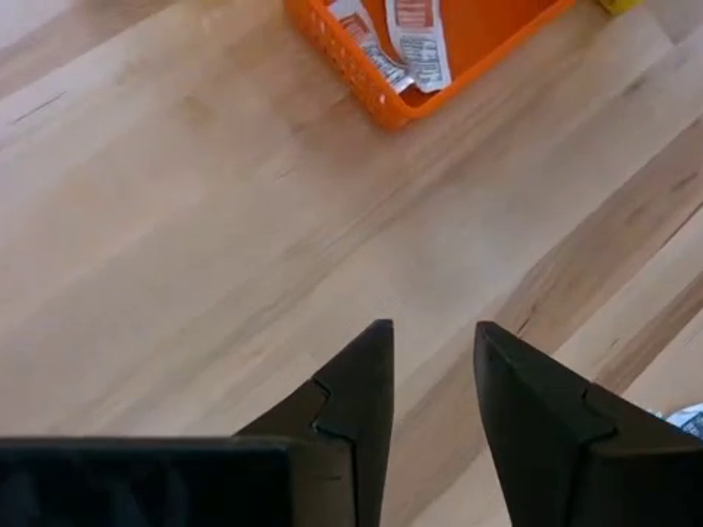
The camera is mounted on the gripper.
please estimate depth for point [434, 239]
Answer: Roughly 253 millimetres from the viewpoint.
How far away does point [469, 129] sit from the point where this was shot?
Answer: Roughly 264 millimetres from the viewpoint.
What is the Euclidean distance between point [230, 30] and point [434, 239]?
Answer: 154 millimetres
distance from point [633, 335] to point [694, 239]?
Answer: About 75 millimetres, straight-line.
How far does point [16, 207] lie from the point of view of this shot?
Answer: Point [16, 207] sits about 232 millimetres away.
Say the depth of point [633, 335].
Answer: About 258 millimetres.
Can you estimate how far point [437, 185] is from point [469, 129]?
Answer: Approximately 39 millimetres.
